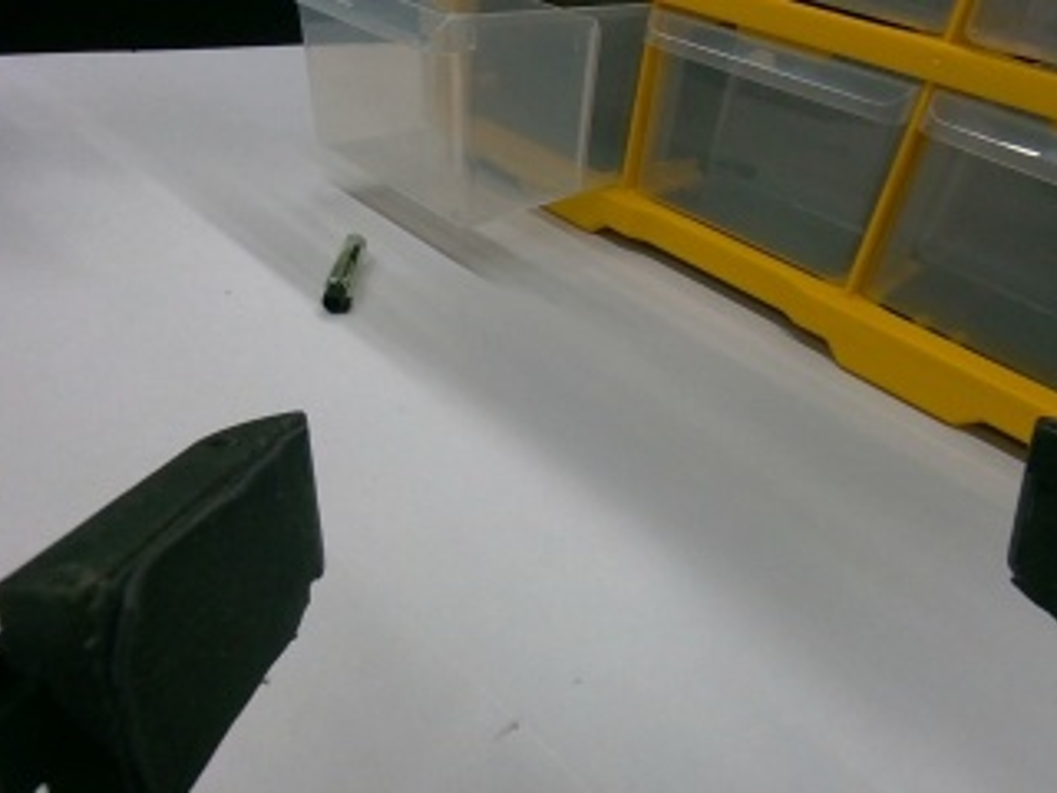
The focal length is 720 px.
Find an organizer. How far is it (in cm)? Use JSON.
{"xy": [777, 120], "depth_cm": 28.4}
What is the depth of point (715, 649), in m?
0.176
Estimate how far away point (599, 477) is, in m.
0.220
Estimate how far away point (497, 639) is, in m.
0.170
